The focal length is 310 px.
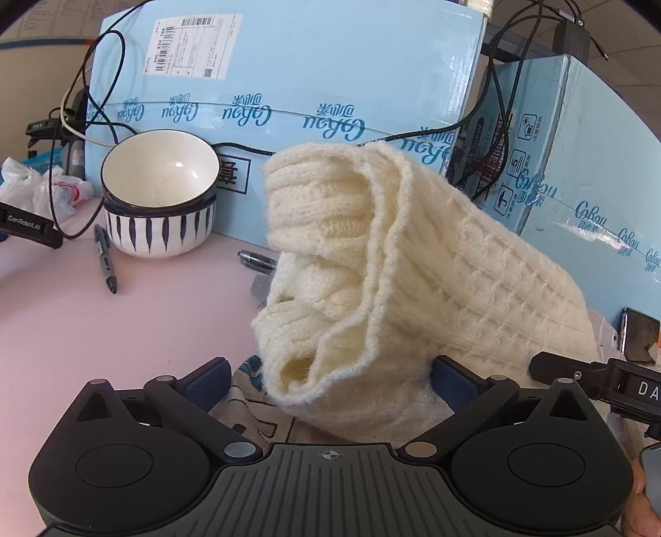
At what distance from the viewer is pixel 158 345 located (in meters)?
0.175

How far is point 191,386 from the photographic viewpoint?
0.099 meters

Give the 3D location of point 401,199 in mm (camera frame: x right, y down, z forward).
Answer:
(21, -26, 90)

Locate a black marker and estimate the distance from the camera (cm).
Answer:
[105,257], 21.8 cm

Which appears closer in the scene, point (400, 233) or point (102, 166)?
point (400, 233)

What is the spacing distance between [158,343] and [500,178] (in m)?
0.332

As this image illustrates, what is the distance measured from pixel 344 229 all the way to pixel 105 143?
15.81 inches

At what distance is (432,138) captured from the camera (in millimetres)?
225

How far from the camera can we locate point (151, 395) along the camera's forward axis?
7.7cm

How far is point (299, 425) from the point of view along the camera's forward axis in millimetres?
123

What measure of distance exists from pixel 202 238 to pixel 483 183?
0.297 m

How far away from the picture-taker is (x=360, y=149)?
0.096m

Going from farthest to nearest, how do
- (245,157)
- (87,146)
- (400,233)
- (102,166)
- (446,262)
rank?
(87,146) > (245,157) > (102,166) > (446,262) > (400,233)

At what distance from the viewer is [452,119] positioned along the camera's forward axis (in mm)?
213

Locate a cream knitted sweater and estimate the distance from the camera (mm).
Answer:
(413, 264), 98 mm

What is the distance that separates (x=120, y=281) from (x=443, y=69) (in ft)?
1.043

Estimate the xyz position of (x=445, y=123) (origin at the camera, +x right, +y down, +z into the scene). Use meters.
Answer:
(0.093, -0.133, 0.217)

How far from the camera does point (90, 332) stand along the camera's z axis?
0.163m

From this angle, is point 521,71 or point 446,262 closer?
point 446,262
